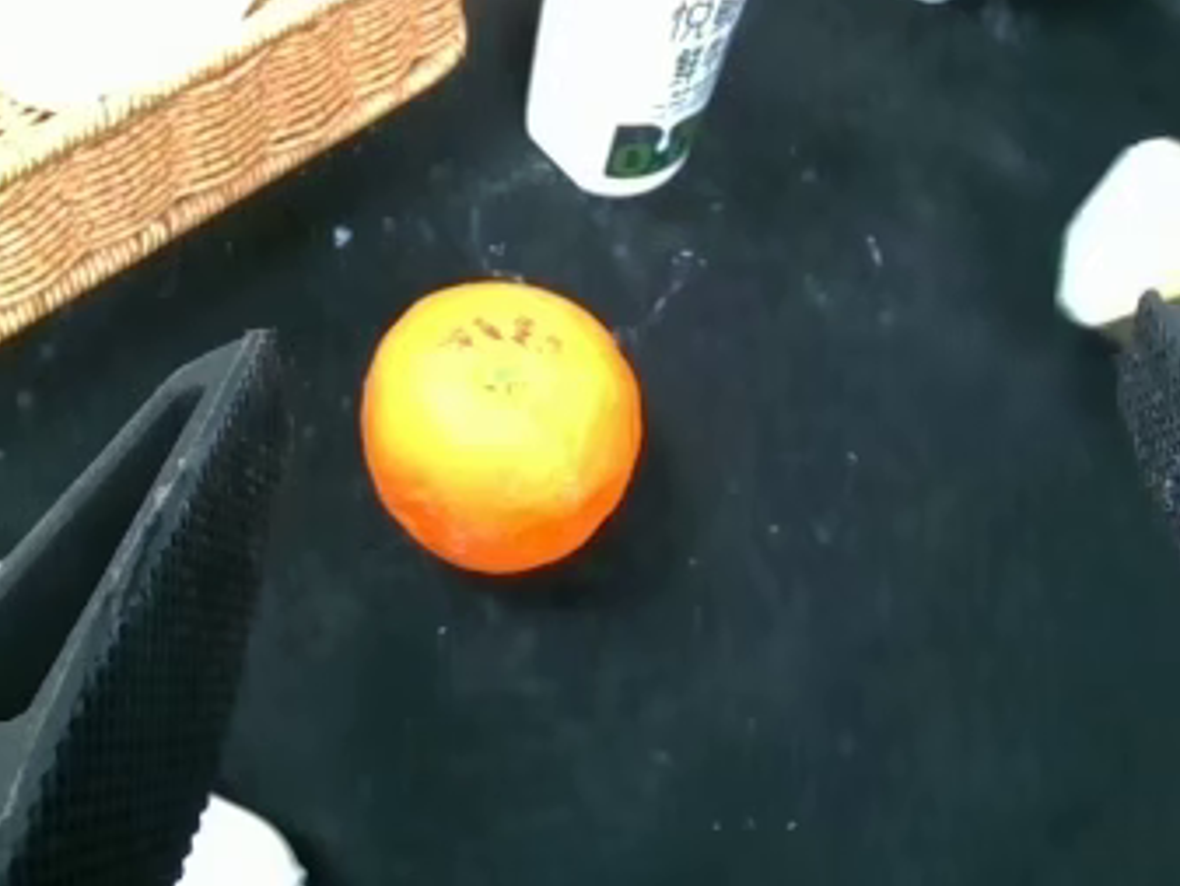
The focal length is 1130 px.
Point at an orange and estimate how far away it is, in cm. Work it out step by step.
Position in the image: (505, 425)
Opposite edges: (502, 281), (502, 576)
Apparent span = 576 - 281 = 295 px
Physical span ≈ 7.4 cm
Distance = focal length · physical span / apparent span = 1130 · 7.4 / 295 = 28.3 cm
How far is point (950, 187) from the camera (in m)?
0.409
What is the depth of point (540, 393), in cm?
27.0
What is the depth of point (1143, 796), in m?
0.321
